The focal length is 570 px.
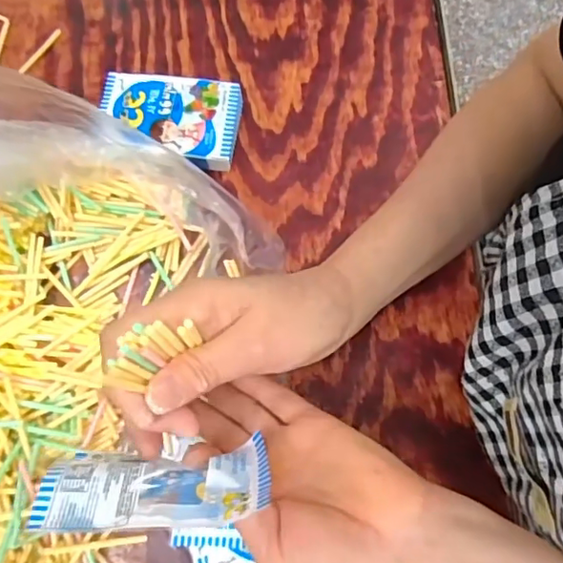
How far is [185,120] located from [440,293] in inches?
9.13

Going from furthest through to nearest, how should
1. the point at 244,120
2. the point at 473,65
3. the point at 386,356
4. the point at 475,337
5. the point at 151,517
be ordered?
the point at 473,65 > the point at 244,120 > the point at 386,356 > the point at 475,337 > the point at 151,517

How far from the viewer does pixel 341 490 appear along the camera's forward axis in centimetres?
26.7

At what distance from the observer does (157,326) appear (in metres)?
0.244

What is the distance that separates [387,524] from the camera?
245 millimetres

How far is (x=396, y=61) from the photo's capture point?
0.484 meters

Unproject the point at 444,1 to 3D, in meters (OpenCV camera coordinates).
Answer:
(0.351, -0.605, 1.230)

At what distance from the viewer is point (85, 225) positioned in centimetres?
42.3

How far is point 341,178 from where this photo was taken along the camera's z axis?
0.452 m

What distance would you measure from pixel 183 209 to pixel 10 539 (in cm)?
24.0

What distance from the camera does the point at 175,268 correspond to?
16.71 inches

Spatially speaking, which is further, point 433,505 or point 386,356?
point 386,356

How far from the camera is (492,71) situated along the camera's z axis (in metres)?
1.193

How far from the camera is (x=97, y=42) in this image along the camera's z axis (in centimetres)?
48.8

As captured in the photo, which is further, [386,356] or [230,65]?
[230,65]

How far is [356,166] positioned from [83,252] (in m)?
0.221

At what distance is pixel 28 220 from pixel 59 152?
71mm

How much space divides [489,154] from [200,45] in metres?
0.275

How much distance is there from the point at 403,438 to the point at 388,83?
288 millimetres

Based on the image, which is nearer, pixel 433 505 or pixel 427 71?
pixel 433 505

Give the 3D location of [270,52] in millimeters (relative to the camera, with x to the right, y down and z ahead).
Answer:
(-9, -195, 485)

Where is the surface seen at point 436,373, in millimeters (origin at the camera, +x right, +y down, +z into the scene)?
(110, 65, 405)

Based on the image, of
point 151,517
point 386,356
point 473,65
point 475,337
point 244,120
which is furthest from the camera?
point 473,65
